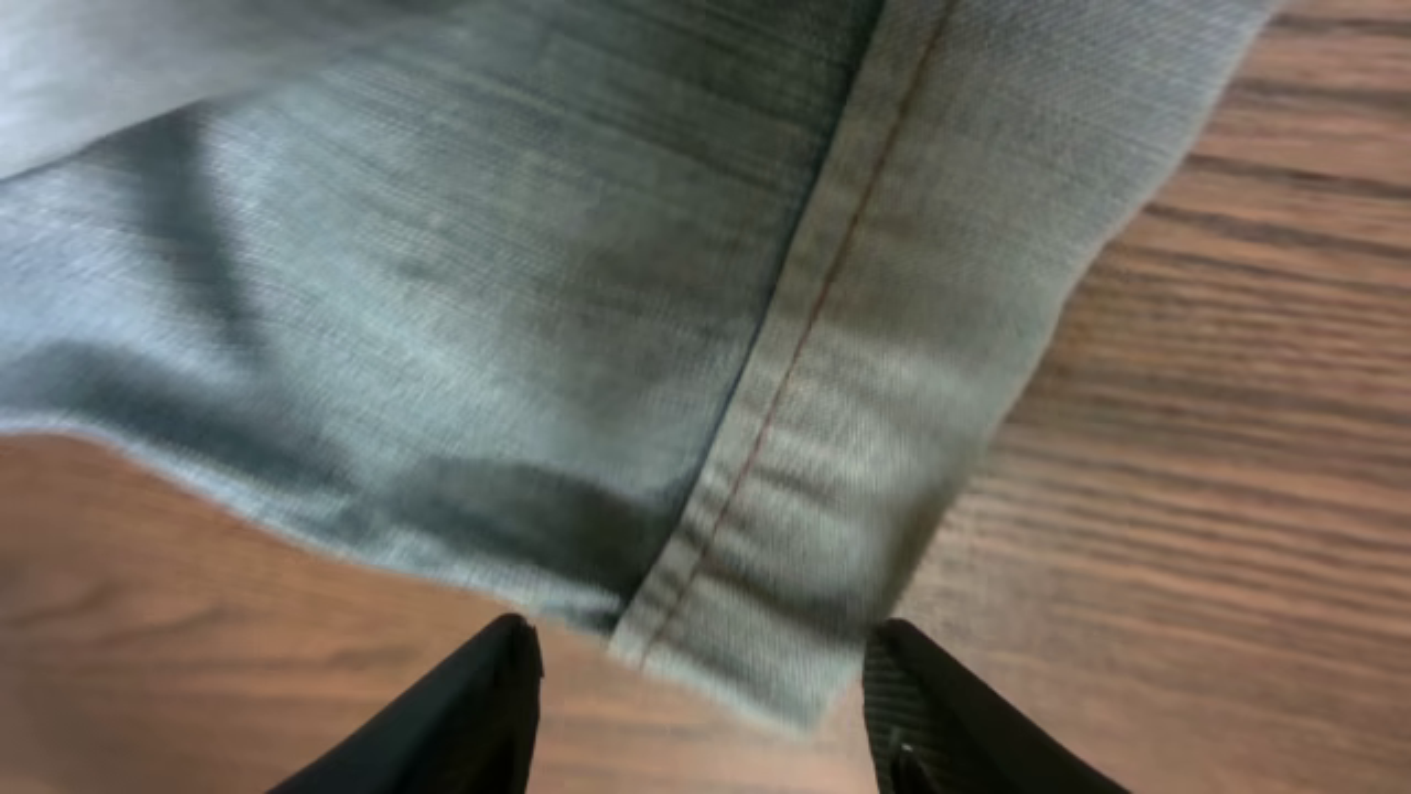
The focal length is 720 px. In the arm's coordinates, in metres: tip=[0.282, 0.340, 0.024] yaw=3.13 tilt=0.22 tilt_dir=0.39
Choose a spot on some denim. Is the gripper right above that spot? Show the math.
Denim: at (552, 287)
Spot straight below the gripper: (732, 526)
Error right in the image ≈ -0.029 m
Error up in the image ≈ 0.038 m
Image right, in the arm's axes = (cos(yaw), sin(yaw)) = (cos(3.13), sin(3.13)) = (-1.000, 0.012)
Image up, in the arm's axes = (-sin(yaw), cos(yaw)) = (-0.012, -1.000)
Move = error right × image right + error up × image up = -0.029 × (-1.000, 0.012) + 0.038 × (-0.012, -1.000) = (0.029, -0.038) m
New position = tip + move = (0.282, 0.340) + (0.029, -0.038) = (0.311, 0.302) m
Length of the move = √(0.029² + (-0.038)²) = 0.048 m
Lined up (within 0.02 m)? 0.048 ≥ 0.02, so no
